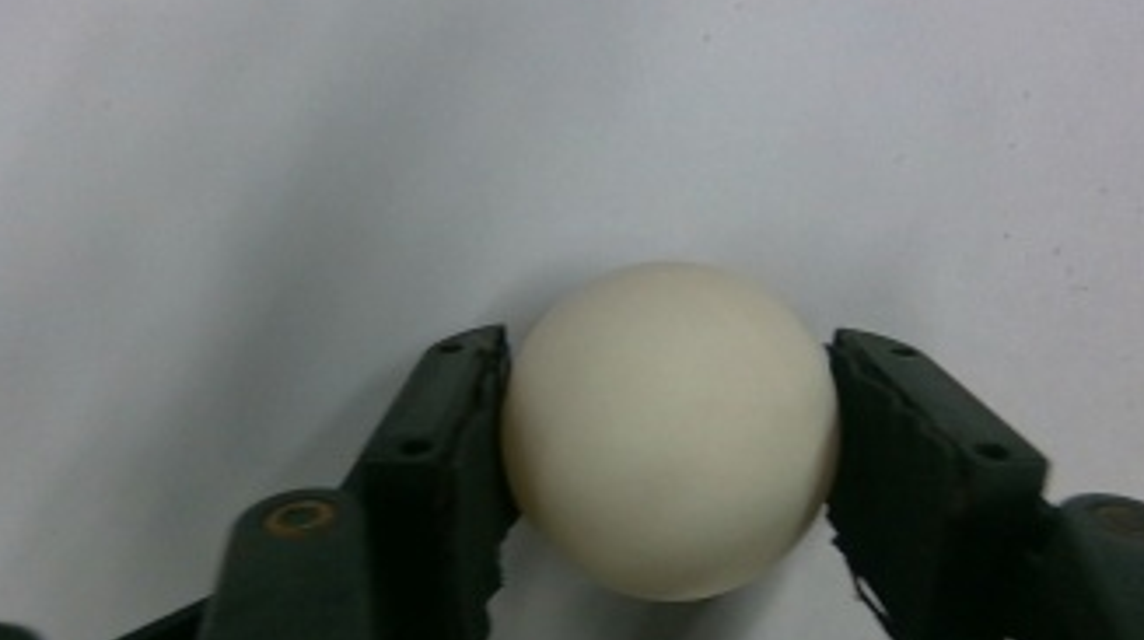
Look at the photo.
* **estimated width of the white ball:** 33mm
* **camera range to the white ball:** 67mm
